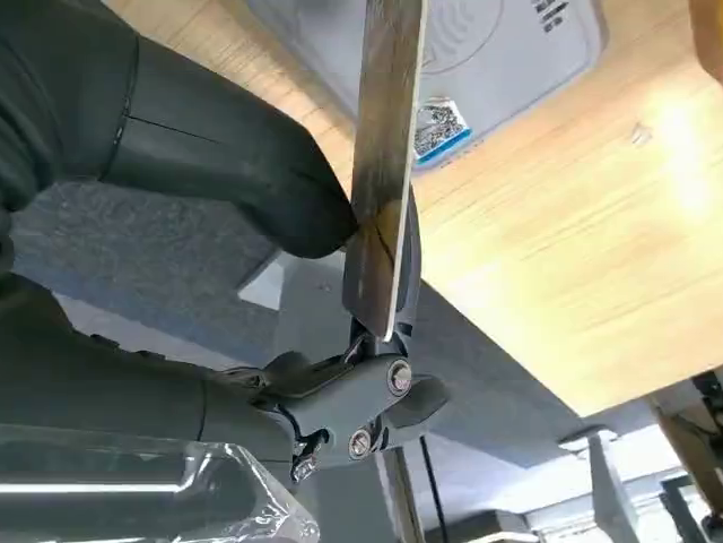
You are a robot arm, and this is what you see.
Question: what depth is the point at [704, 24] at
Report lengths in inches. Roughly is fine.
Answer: Around 8 inches.

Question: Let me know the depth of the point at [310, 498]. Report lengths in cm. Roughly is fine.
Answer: Around 98 centimetres.

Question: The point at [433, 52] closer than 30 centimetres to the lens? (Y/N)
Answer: Y.

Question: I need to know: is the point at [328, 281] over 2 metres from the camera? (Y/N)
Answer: N.

